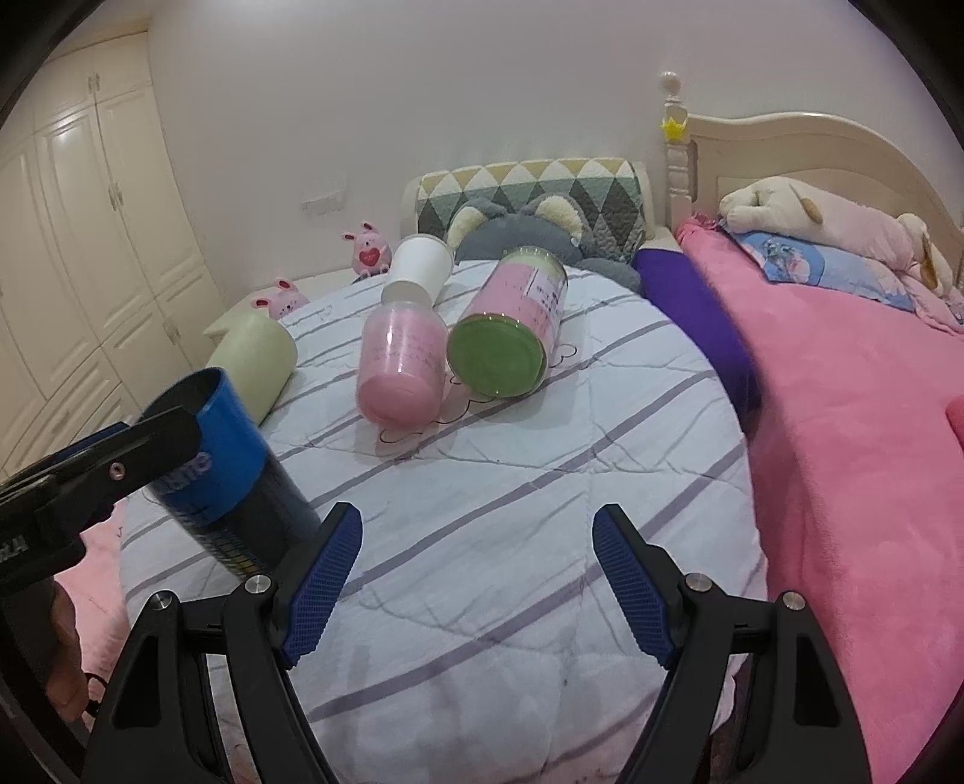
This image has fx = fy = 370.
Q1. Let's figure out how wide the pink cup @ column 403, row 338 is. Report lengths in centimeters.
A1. approximately 5.4 centimeters

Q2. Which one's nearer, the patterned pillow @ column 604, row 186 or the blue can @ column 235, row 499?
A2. the blue can

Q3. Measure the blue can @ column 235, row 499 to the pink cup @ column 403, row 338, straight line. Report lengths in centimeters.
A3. approximately 13.8 centimeters

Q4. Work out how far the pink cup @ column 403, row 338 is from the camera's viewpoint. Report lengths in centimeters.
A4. approximately 22.6 centimeters

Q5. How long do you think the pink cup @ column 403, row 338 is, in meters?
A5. approximately 0.085 meters

